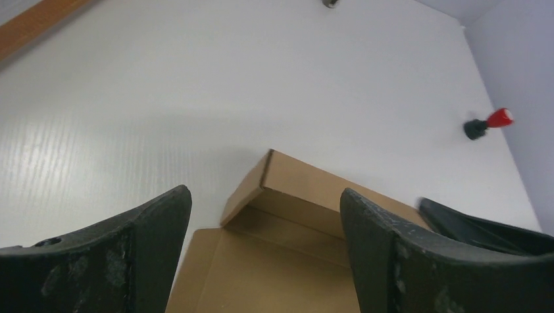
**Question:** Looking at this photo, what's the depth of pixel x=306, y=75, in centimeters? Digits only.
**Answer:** 43.0

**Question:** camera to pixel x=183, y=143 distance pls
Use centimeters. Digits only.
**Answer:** 31.5

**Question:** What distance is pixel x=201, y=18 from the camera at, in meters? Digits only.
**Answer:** 0.385

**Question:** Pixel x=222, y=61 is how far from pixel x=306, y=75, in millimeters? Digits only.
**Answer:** 129

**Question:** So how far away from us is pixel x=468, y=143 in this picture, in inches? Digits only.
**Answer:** 21.9

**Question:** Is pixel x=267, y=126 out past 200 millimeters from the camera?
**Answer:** yes

